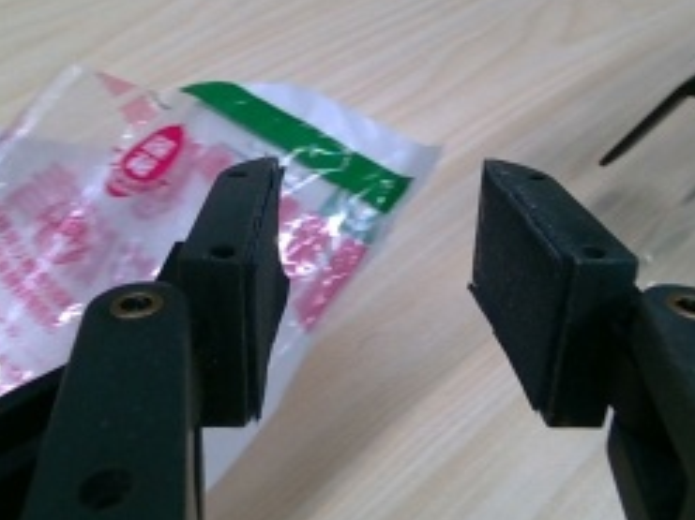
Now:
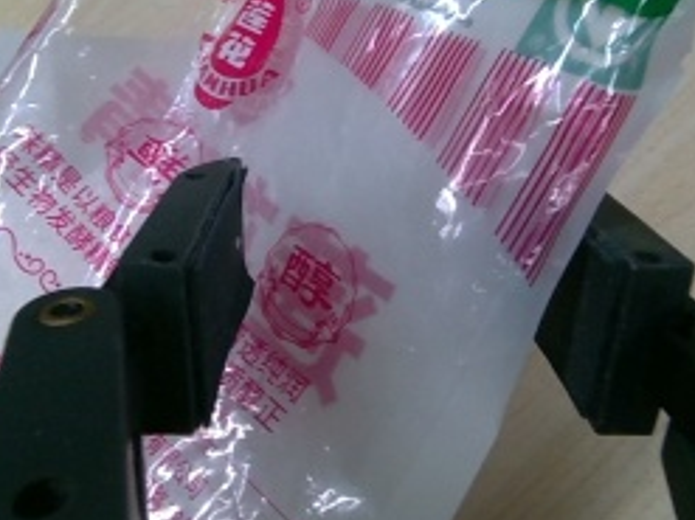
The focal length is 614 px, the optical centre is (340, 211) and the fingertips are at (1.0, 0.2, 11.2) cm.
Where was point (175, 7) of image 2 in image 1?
[97, 126]
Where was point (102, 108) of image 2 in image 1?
[37, 191]
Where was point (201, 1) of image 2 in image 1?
[114, 123]
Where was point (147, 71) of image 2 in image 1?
[70, 168]
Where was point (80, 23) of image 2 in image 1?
[33, 133]
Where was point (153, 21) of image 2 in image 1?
[81, 134]
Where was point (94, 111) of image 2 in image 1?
[32, 192]
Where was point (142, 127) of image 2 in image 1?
[64, 208]
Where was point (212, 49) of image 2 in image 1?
[121, 159]
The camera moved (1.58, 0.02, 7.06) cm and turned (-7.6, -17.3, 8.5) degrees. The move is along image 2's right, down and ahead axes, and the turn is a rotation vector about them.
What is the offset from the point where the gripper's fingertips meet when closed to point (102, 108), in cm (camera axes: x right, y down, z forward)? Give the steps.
In image 1: (37, 191)
Lens distortion: small
Corrected for the turn = (37, 191) rotated by (7.6, 17.3, -8.5) degrees = (236, 142)
Shift in x = 236 - 102 = 134 px
Pixels from centre = 236 - 340 = -104 px
Depth = (focal length * move right - pixels from centre * move ahead) / shift = (614 * 1.58 - (-104) * 7.06) / 134 = (970.12 - (-734.24)) / 134 = 1704.36 / 134 = 12.7 cm
Right of the camera = (x - centre x) * depth / focal length = (102 - 340) * 12.7 / 614 = -4.9 cm
Down from the camera = (y - centre y) * depth / focal length = (108 - 211) * 12.7 / 614 = -2.1 cm
Offset = (right, down, depth) - fingertips = (-4.9, -2.1, 12.7) - (1.0, 0.2, 11.2) = (-5.9, -2.3, 1.5) cm
Is that point where the fingertips would close? no
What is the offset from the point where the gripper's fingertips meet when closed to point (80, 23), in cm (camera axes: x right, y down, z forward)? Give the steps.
In image 1: (33, 133)
Lens distortion: small
Corrected for the turn = (33, 133) rotated by (7.6, 17.3, -8.5) degrees = (223, 90)
Shift in x = 223 - 80 = 143 px
Pixels from centre = 223 - 340 = -117 px
Depth = (focal length * move right - pixels from centre * move ahead) / shift = (614 * 1.58 - (-117) * 7.06) / 143 = (970.12 - (-826.02)) / 143 = 1796.14 / 143 = 12.6 cm
Right of the camera = (x - centre x) * depth / focal length = (80 - 340) * 12.6 / 614 = -5.3 cm
Down from the camera = (y - centre y) * depth / focal length = (23 - 211) * 12.6 / 614 = -3.9 cm
Offset = (right, down, depth) - fingertips = (-5.3, -3.9, 12.6) - (1.0, 0.2, 11.2) = (-6.3, -4.1, 1.4) cm
Is that point where the fingertips would close? no
